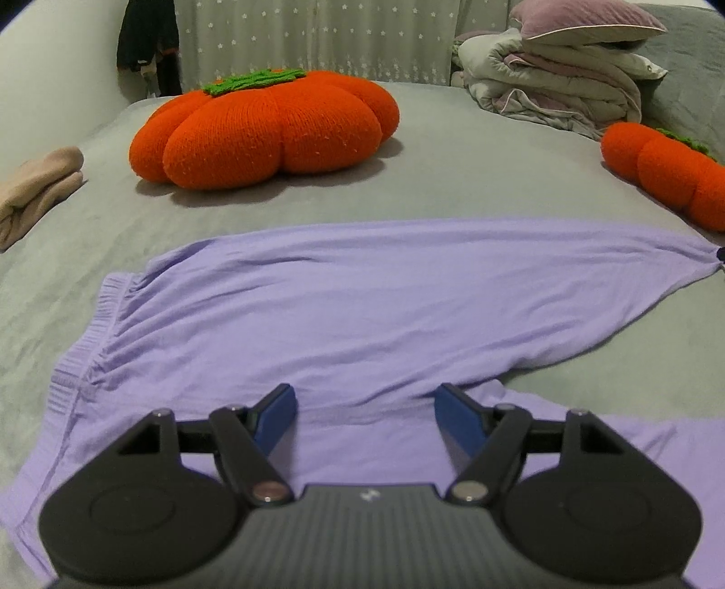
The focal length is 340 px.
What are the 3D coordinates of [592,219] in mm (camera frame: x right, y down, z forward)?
(265, -110, 331)

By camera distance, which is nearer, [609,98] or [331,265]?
[331,265]

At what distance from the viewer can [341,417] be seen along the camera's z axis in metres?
0.15

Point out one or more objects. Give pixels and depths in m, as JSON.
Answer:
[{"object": "grey bed", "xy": [408, 190], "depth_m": 0.336}, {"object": "lilac trousers", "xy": [363, 308], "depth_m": 0.205}]

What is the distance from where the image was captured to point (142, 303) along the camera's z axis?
0.20 metres

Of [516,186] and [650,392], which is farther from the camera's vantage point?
[516,186]

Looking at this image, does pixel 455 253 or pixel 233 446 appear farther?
pixel 455 253

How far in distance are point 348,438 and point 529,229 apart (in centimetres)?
25.1

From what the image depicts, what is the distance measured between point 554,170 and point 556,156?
0.10 meters

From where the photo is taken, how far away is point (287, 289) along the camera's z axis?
0.704 ft

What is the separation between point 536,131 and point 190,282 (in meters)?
0.78

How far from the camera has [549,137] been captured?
620 mm

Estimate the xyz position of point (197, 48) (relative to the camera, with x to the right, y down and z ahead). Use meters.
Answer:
(-1.179, -1.799, 1.549)

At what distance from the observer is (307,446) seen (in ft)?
0.46

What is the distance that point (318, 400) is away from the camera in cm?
15.9

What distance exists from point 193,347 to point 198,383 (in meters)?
0.03

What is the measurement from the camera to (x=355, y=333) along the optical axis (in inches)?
7.50

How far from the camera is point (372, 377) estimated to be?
6.62 inches
